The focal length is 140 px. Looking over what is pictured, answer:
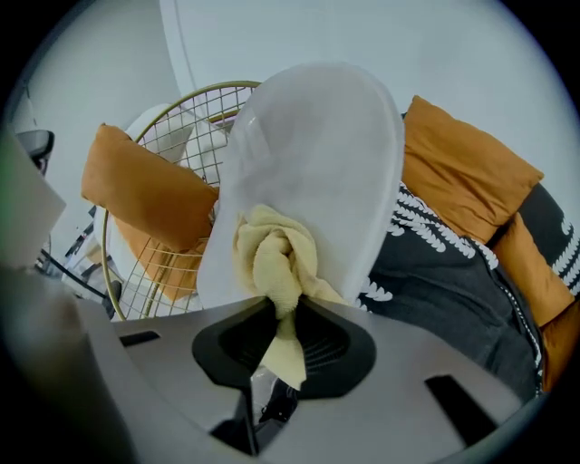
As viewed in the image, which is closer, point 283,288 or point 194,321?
point 194,321

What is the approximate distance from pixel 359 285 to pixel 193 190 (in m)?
0.324

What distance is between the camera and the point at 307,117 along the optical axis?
0.424ft

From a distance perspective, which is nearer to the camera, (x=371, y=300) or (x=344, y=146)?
(x=344, y=146)

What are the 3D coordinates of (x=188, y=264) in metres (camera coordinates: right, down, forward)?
(-0.242, 0.083, 0.279)

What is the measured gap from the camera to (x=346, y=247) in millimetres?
114

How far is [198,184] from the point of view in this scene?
0.253m

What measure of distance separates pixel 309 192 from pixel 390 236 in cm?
28.7

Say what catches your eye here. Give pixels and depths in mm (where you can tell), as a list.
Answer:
- cushions (467, 168)
- chair seat (317, 155): 133 mm
- dark throw (453, 291)
- single cloth (273, 258): 100 mm

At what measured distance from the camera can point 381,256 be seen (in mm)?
274

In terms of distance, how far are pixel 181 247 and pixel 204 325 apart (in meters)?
0.306

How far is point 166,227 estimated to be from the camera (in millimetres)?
230

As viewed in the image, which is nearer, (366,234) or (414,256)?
(366,234)

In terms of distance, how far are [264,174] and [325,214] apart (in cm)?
10.4

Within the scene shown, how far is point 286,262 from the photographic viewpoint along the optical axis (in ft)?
0.334

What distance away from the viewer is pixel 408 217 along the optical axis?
1.078 feet

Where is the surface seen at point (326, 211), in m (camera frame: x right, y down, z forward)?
(0.035, -0.017, 0.127)

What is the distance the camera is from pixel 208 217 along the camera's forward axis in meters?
0.297
